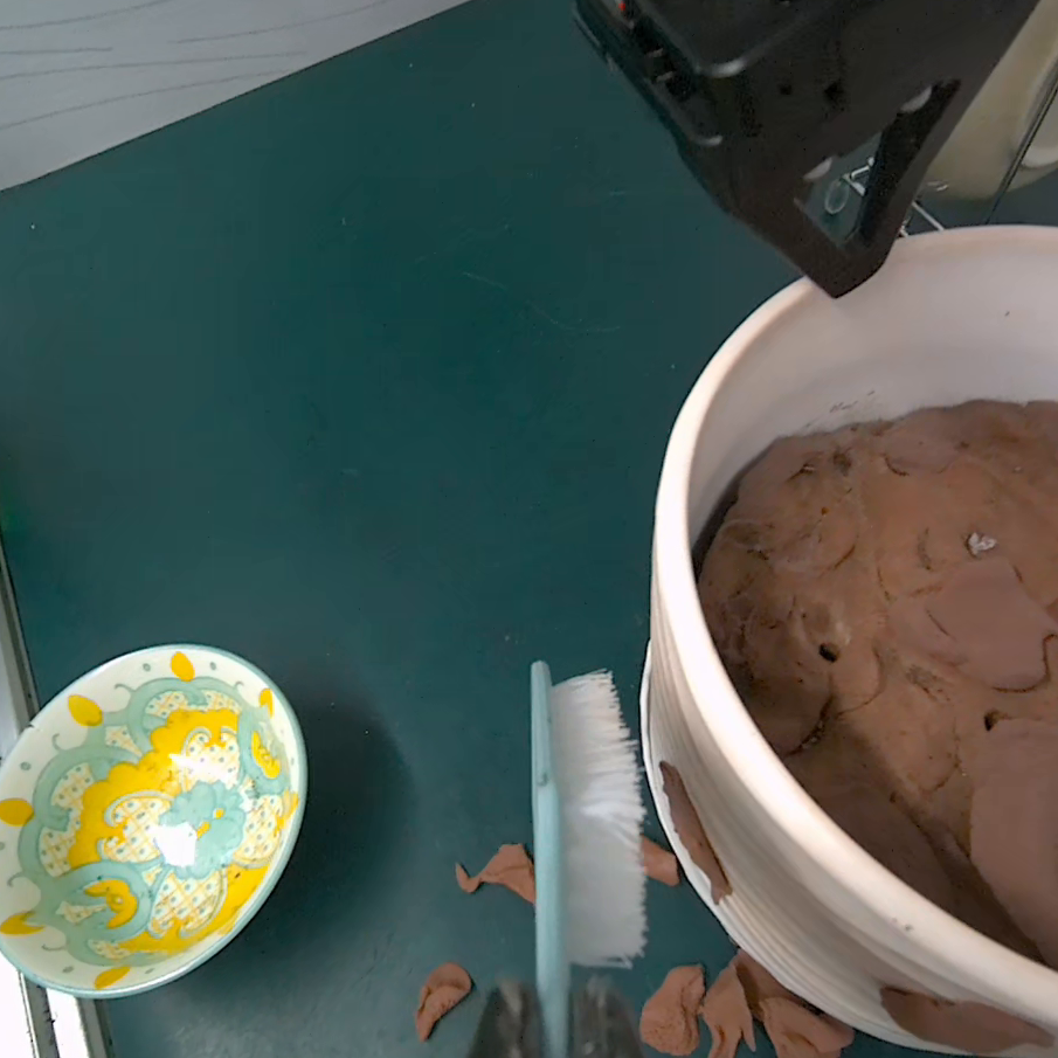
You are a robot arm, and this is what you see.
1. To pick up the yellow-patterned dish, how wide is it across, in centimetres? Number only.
11.2
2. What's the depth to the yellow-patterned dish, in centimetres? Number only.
33.4
